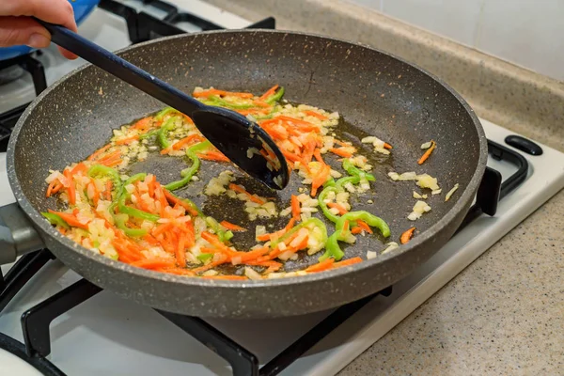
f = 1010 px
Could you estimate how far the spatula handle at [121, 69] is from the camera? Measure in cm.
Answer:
61.3cm.
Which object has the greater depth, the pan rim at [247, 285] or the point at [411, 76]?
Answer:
The point at [411, 76].
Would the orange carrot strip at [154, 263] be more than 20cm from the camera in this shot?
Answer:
Yes.
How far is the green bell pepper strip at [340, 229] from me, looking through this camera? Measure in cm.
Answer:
62.3cm.
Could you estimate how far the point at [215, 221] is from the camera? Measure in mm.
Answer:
638mm.
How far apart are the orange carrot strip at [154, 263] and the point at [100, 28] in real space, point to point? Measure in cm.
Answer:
37.4cm.
